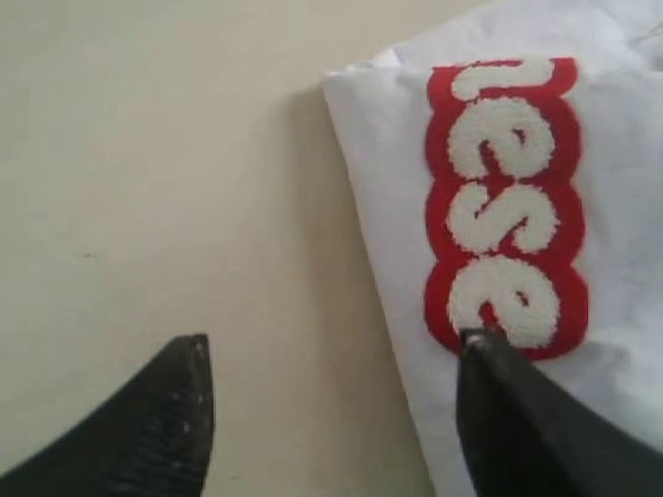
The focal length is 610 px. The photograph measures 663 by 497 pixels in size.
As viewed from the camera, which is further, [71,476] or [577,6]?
[577,6]

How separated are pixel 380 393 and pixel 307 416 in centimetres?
3.8

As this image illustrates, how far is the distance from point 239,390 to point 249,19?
0.682ft

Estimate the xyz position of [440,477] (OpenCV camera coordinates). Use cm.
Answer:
(5.1, 10.8, 30.1)

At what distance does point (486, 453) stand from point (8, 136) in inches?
12.80

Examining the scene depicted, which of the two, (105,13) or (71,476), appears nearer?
(71,476)

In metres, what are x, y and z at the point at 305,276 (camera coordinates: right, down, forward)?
(-0.014, 0.015, 0.322)

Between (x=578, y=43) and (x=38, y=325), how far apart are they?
32.0 centimetres

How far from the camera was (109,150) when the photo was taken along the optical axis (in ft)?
1.106

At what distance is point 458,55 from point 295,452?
0.228 meters

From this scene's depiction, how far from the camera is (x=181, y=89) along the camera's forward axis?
344 millimetres

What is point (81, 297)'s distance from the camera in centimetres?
32.2

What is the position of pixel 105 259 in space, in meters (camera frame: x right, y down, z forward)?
(-0.119, 0.005, 0.326)

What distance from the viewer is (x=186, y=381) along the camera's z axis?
0.334 ft

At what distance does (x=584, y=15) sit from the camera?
33.4 cm

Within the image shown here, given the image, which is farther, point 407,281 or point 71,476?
point 407,281

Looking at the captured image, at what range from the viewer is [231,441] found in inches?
12.15

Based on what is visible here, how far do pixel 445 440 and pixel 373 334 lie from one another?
0.060 meters

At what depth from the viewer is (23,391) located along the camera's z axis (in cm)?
31.3

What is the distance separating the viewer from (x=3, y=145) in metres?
0.338

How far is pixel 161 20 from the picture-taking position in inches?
13.86
